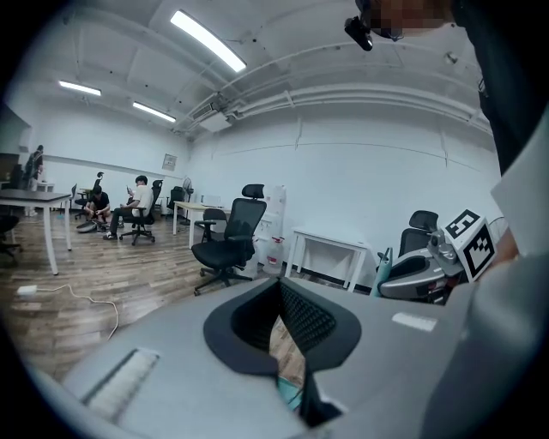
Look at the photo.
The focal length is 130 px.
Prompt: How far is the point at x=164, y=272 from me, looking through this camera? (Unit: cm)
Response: Approximately 117.8 centimetres

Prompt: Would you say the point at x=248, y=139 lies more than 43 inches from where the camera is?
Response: Yes

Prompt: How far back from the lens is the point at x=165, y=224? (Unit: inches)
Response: Approximately 114.2 inches

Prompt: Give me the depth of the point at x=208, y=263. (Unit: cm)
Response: Approximately 97.0 centimetres

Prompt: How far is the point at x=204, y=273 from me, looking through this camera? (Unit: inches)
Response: Approximately 54.3 inches

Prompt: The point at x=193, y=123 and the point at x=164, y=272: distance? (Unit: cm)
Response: Approximately 396.5 centimetres

